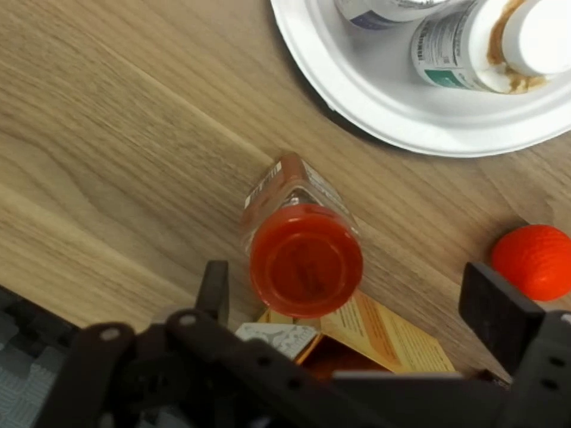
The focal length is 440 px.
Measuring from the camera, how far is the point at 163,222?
0.267 metres

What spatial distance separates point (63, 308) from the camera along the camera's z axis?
0.284 m

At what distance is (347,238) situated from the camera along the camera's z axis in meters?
0.162

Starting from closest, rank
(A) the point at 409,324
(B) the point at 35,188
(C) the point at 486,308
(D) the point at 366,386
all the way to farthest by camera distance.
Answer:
(D) the point at 366,386 → (C) the point at 486,308 → (B) the point at 35,188 → (A) the point at 409,324

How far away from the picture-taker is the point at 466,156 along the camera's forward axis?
24.5cm

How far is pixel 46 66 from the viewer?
23.5 cm

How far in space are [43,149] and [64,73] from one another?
0.152 feet

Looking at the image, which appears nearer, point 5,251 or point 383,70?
point 383,70

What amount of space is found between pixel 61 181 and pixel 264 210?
0.143 m

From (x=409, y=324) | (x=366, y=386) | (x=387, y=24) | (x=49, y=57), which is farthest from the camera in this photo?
(x=409, y=324)

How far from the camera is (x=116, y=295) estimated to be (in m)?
0.283

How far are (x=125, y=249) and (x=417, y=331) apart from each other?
19.7 centimetres

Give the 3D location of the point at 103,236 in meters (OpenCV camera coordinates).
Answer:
(-0.114, 0.014, 0.269)

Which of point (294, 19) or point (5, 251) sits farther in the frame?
point (5, 251)

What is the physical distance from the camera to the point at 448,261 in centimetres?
28.5

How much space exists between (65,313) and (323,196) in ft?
0.671

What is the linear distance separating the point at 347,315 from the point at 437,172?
0.101 meters

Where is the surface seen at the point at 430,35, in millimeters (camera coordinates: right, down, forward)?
(68, -84, 209)

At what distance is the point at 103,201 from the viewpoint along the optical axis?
0.857ft

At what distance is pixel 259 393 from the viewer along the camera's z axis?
82 mm

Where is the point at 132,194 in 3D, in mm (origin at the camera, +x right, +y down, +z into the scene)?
(-93, -12, 261)

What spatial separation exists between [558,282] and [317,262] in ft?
0.526

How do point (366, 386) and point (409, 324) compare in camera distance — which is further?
point (409, 324)
